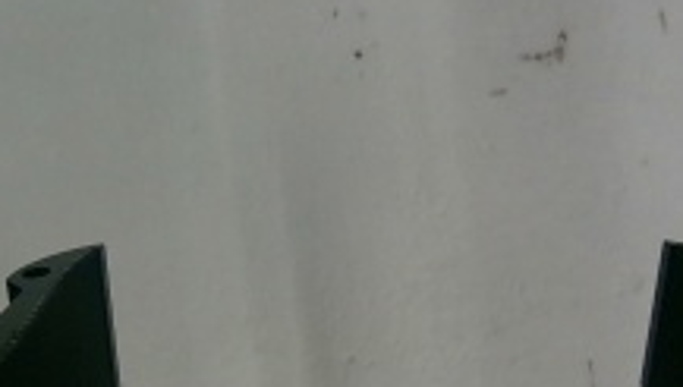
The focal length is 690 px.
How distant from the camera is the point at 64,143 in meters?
0.195

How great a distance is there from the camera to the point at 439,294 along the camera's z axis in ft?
0.667

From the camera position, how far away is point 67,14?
195 millimetres

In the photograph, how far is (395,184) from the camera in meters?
0.201

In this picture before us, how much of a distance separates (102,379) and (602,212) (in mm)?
157

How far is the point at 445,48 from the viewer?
0.661ft

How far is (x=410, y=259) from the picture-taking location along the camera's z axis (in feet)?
0.664

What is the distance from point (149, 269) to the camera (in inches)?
7.78

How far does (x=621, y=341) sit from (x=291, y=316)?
0.327 ft

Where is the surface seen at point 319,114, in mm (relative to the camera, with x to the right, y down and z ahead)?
(-7, -22, 200)

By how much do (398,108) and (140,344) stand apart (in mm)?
103

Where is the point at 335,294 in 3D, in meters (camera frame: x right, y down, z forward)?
(-0.002, 0.030, 0.201)

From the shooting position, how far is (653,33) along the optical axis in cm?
20.5

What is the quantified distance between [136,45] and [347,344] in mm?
106

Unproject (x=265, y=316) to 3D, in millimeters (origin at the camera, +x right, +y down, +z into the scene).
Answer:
(-22, 36, 200)

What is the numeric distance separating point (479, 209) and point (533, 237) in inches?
0.71

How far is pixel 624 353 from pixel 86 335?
0.169m

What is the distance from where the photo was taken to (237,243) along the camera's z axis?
0.199m
